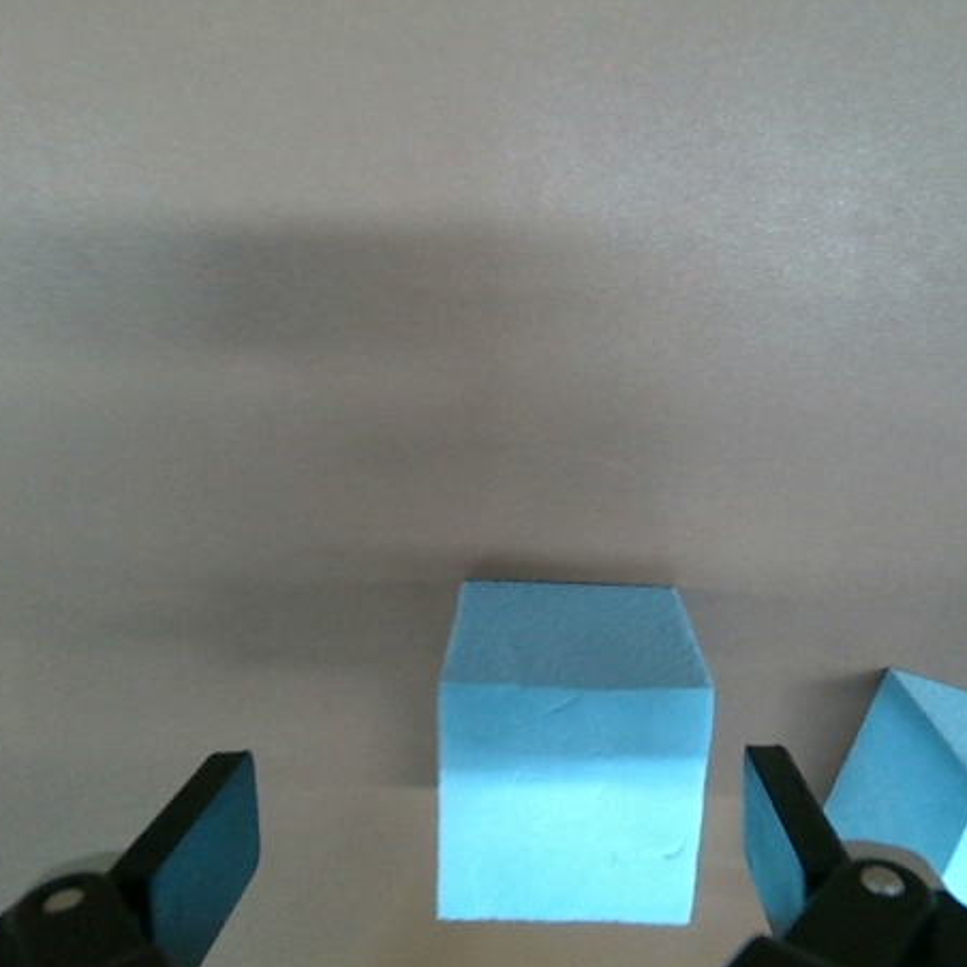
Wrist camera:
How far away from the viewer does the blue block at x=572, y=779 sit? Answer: 180 millimeters
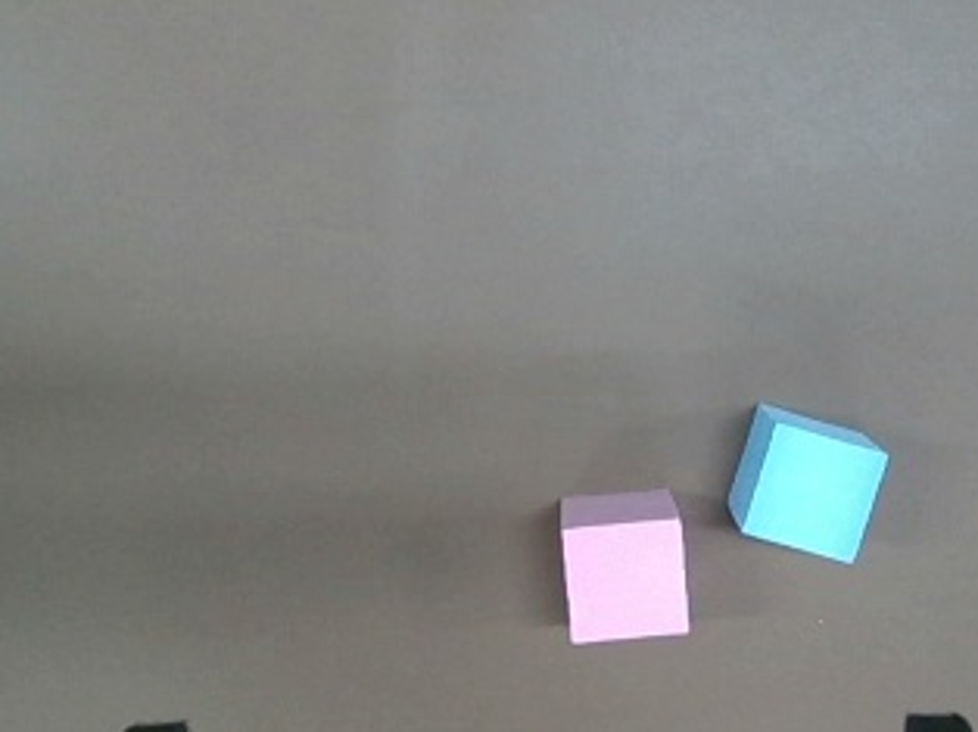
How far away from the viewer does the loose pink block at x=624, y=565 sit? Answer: 608 millimeters
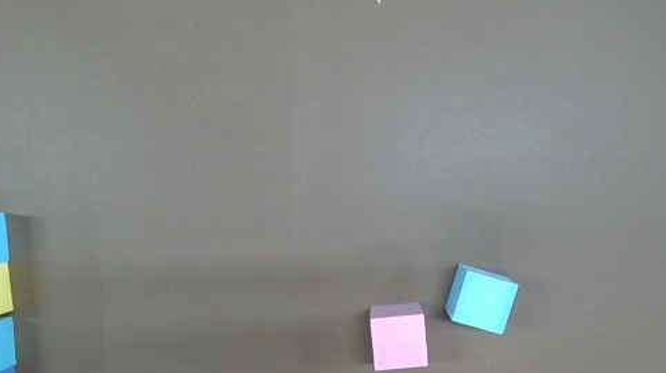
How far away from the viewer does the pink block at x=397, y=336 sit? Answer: 591 millimeters
